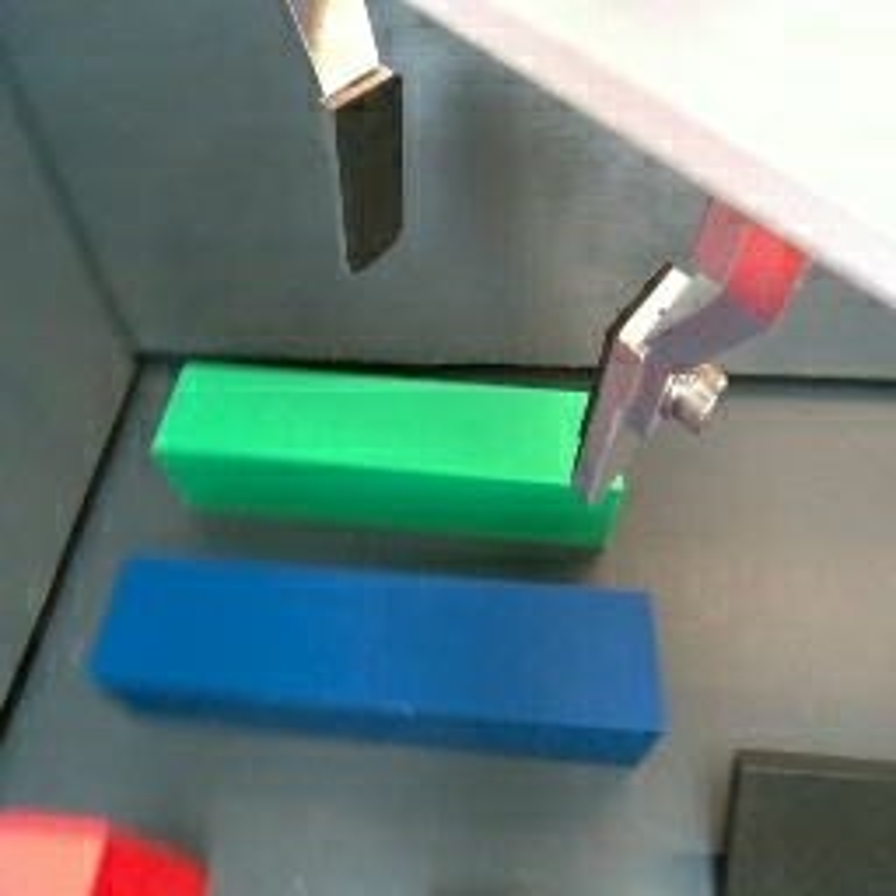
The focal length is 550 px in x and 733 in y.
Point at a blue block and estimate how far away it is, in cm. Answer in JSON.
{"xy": [463, 663], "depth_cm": 18.7}
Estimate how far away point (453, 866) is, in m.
0.19
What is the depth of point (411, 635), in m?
0.19
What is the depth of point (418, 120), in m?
0.27
